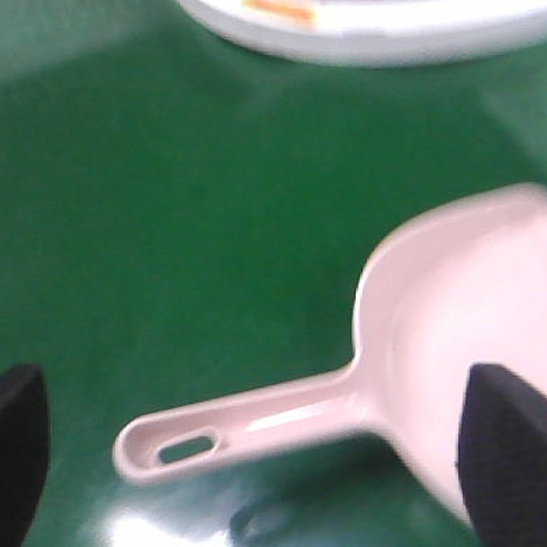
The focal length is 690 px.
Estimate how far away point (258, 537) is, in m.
0.373
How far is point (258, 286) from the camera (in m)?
0.473
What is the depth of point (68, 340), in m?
0.481
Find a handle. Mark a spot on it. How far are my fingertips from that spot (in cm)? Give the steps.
Where the fingertips would meet: pixel (259, 409), depth: about 12.0 cm
Handle: pixel (221, 432), depth: about 32.9 cm
Ahead = object depth - fingertip depth = 32.9 - 12.0 = 20.9 cm
Right of the fingertips: about -1.8 cm
Down from the fingertips: about 6.3 cm
Straight-line distance = sqrt(ahead^2 + right^2 + down^2) = sqrt(20.9^2 + (-1.8)^2 + 6.3^2) = 21.9 cm
